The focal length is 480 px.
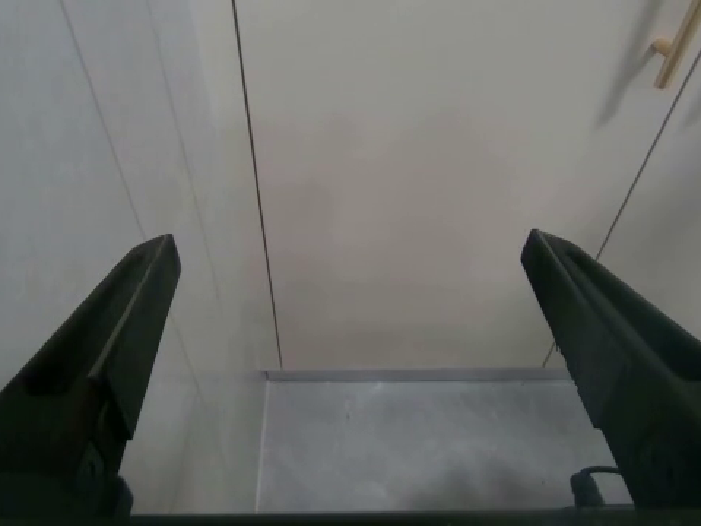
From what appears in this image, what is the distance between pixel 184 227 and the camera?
32.7 centimetres

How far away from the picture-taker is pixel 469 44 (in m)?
0.396

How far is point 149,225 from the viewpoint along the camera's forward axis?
259 mm

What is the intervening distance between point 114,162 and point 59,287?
70 millimetres

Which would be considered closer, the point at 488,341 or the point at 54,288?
the point at 54,288

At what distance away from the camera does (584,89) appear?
43.5 centimetres

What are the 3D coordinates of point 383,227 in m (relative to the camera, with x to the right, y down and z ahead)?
(0.034, -0.039, 0.520)

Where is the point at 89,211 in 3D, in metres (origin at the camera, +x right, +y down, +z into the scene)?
(-0.110, -0.022, 0.194)

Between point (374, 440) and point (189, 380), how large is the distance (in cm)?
47.1

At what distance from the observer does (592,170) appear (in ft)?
1.624

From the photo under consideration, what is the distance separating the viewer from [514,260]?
575 mm

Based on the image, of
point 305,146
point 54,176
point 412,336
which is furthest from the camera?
point 412,336

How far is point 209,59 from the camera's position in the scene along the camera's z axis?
376 millimetres

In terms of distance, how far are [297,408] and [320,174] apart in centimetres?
44.8

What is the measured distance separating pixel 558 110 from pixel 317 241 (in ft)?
0.871

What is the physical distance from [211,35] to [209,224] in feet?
0.482

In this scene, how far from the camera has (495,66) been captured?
0.411 meters

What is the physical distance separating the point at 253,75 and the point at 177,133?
0.386ft

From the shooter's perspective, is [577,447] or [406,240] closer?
[406,240]

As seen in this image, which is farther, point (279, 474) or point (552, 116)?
point (279, 474)

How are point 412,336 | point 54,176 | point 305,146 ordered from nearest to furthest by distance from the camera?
point 54,176, point 305,146, point 412,336

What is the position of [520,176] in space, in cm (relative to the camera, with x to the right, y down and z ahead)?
(17.0, -8.7, 49.2)

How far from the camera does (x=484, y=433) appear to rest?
2.512ft
